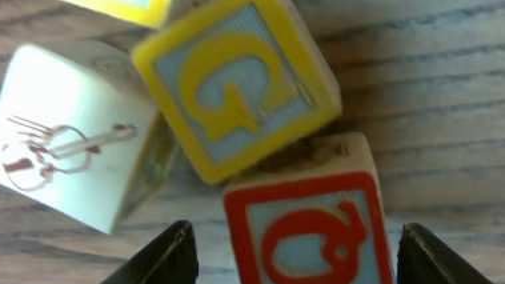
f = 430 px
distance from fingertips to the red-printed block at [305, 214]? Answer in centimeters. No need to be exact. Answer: Around 2 cm.
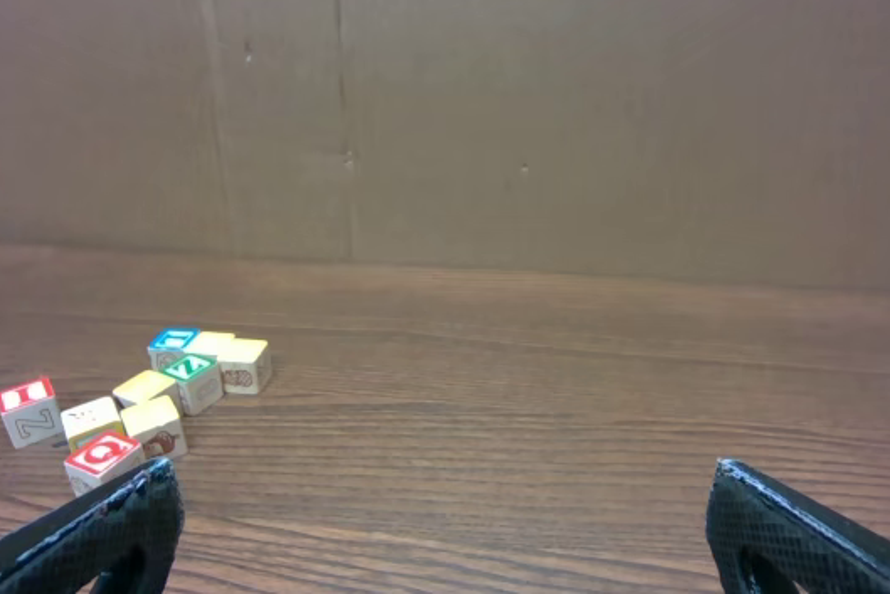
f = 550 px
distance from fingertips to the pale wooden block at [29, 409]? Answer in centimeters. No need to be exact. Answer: Around 38 cm.
